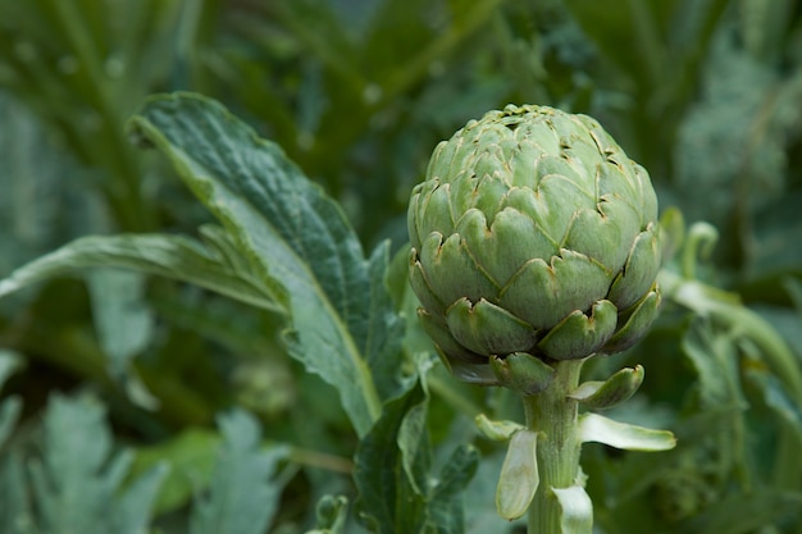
Estimate how far from the lens the large green leaf at (290, 245) is. Measure in centimetres. -> ~74.3 centimetres
Determine the distance from the large green leaf at (290, 245) to the artichoke at (533, 246). Measure in centimetres. -> ~18.8 centimetres
Length of the straight line joining pixel (547, 345) and pixel (374, 350) (centimetres)? -> ~14.8 centimetres
